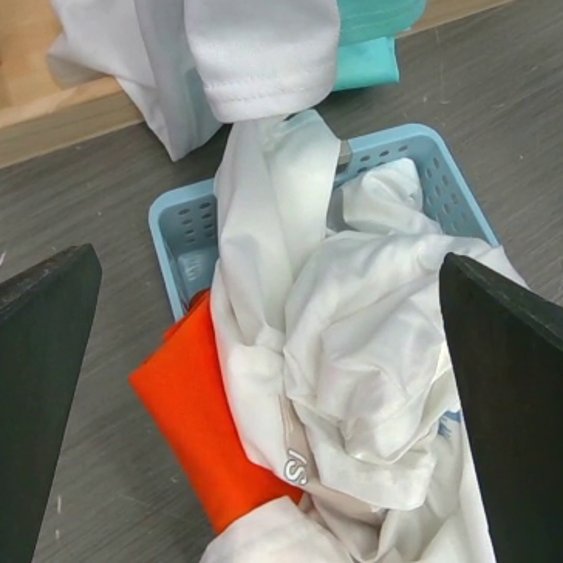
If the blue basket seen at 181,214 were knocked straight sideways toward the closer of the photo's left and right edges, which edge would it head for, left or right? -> left
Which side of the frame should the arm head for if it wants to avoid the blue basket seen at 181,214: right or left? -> right
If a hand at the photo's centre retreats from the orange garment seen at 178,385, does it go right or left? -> right
